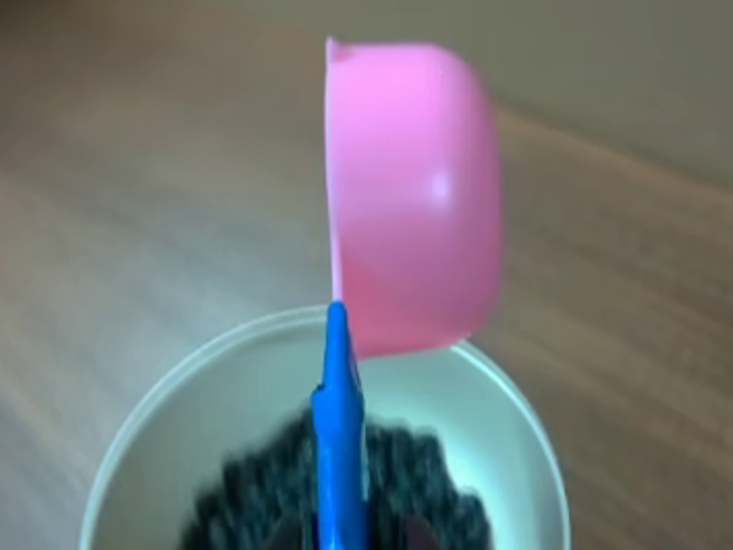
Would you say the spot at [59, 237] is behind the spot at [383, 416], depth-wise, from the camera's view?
Yes.

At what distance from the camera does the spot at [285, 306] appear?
16.3 inches.

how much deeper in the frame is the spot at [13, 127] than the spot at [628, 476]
10.4 inches.

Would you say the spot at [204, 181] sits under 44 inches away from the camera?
Yes.

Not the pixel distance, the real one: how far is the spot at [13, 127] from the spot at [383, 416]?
18.2 inches.

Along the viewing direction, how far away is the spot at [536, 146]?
18.4 inches.

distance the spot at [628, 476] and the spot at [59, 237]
15.9 inches.

